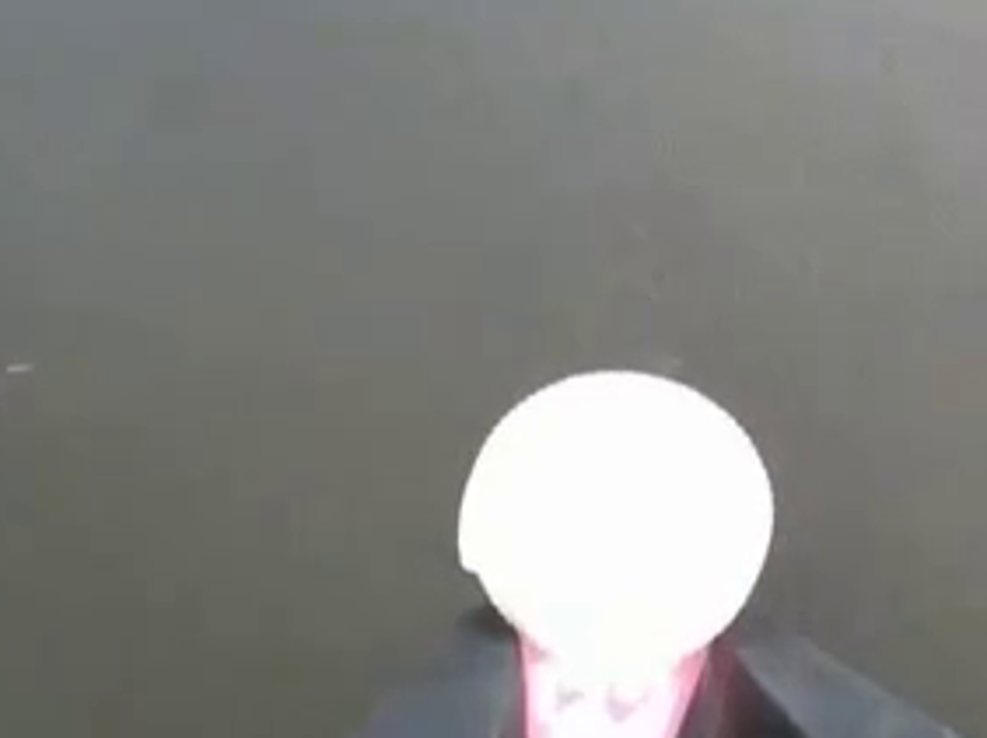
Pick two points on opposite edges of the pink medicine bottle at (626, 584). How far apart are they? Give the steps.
Actual size ≈ 2.4 cm
Opposite edges: (462, 502), (722, 632)
Size in the image = √((722 − 462)² + (632 − 502)²) = 291 px
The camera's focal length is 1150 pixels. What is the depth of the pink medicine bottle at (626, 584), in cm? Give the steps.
Distance from the camera = focal length × actual size ÷ size in the image = 1150 × 2.4 ÷ 291 = 9.5 cm
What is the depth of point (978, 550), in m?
0.156
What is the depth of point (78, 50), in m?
0.181
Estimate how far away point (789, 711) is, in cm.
8.2
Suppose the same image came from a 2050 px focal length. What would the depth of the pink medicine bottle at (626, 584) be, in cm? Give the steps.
Distance from the camera = focal length × actual size ÷ size in the image = 2050 × 2.4 ÷ 291 = 16.9 cm
